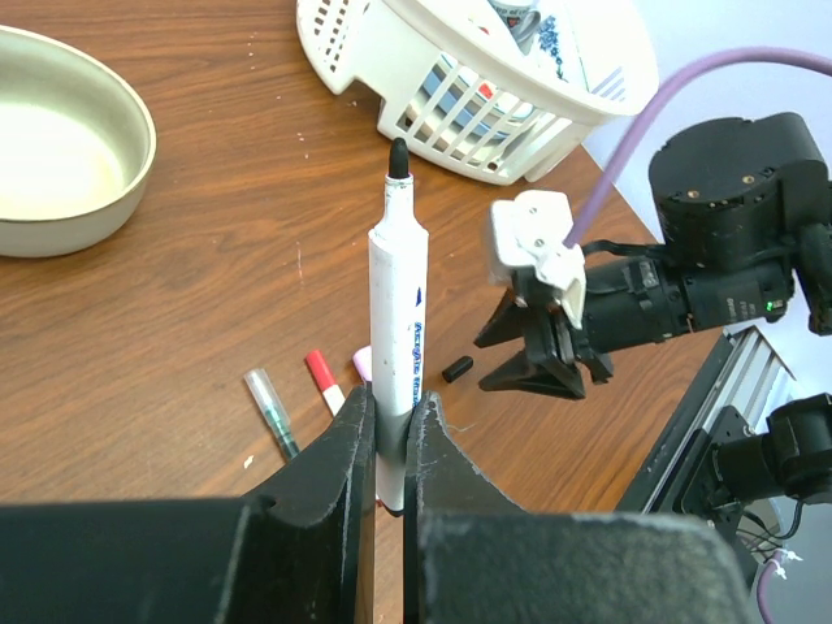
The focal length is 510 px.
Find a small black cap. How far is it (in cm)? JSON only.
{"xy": [455, 369], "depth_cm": 43.6}
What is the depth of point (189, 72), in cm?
44.3
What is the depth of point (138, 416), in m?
0.308
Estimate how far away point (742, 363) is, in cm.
70.1
